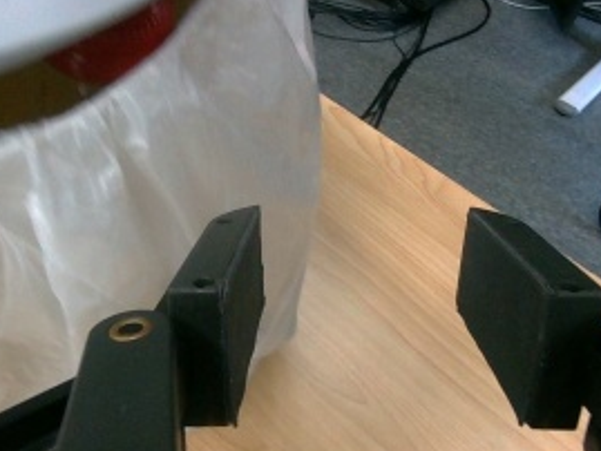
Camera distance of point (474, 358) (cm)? Approximately 31 cm.
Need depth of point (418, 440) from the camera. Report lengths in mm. Around 282 mm.
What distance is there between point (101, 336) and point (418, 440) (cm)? Somewhere around 26 cm.
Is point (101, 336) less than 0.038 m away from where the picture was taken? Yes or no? no
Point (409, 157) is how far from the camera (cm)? It's about 41 cm away.
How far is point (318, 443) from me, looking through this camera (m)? It's roughly 0.28 m from the lens.
